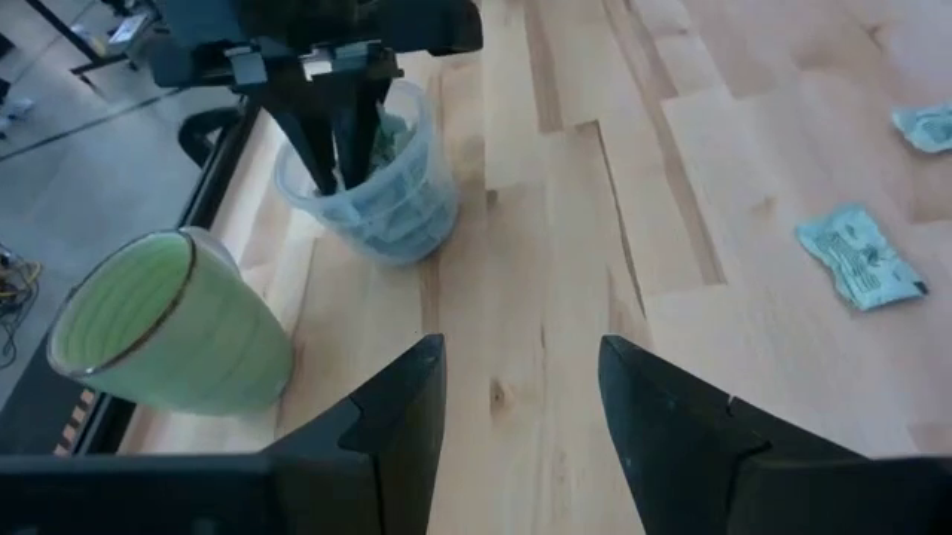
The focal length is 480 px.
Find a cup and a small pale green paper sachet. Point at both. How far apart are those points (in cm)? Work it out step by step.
Cup: at (170, 339), depth ≈ 22.9 cm
Small pale green paper sachet: at (878, 281), depth ≈ 22.0 cm
Offset in the image plane ≈ 33.3 cm
Depth offset = 22.9 − 22.0 = 0.9 cm
Total distance = √(offset in the image plane² + depth offset²) = √(33.3² + 0.9²) = 33.3 cm
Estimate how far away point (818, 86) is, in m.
0.298
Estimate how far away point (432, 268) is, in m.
0.325
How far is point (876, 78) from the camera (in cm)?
28.6
